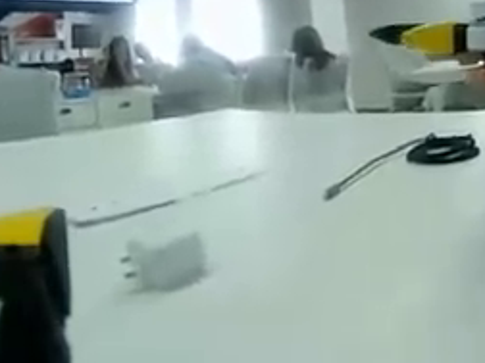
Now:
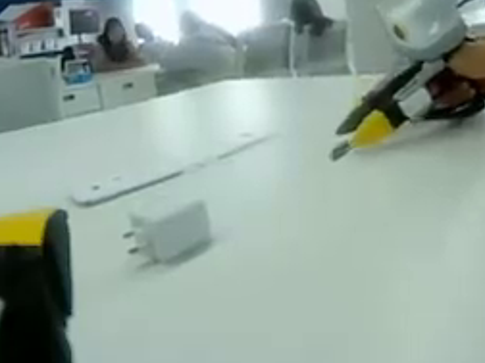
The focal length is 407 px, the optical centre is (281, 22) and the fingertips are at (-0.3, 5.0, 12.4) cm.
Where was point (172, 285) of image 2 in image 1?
[167, 311]
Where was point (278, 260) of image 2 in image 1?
[271, 293]
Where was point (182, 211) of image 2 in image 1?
[178, 240]
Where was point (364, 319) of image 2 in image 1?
[353, 351]
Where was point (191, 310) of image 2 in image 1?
[185, 335]
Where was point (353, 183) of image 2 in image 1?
[349, 218]
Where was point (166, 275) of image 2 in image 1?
[162, 301]
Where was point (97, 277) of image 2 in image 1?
[92, 298]
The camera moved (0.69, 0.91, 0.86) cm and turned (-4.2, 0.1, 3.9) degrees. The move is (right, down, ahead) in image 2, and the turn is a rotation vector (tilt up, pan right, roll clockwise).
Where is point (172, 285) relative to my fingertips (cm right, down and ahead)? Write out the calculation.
Same point in image 1: (167, 311)
Lens distortion: noticeable, but triangulation still works here
Corrected for the turn = (167, 311) rotated by (4.2, -0.1, -3.9) degrees = (190, 275)
Disparity in x = 190 - 172 = 18 px
Pixels from centre = 190 - 281 = -91 px
Depth = (focal length × move right - pixels from centre × move ahead) / disparity = (407 × 0.69 - (-91) × 0.86) / 18 = (280.83 - (-78.26)) / 18 = 359.09 / 18 = 19.9 cm
Right of the camera ≈ -6.5 cm
Down from the camera ≈ 15.7 cm
From the fingertips = (right, down, depth) - fingertips = (-6.5, 15.7, 19.9) - (-0.3, 5.0, 12.4) = (-6.2, 10.7, 7.5) cm
Between the fingers? no
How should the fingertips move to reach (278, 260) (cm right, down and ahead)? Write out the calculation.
Same point in image 1: (271, 293)
Lens distortion: too large to triangulate
Depth ≈ 22.5 cm
Right of the camera ≈ -0.2 cm
Down from the camera ≈ 15.0 cm
From the fingertips = (right, down, depth) - fingertips = (-0.2, 15.0, 22.5) - (-0.3, 5.0, 12.4) = (0.1, 10.0, 10.1) cm
Between the fingers? no
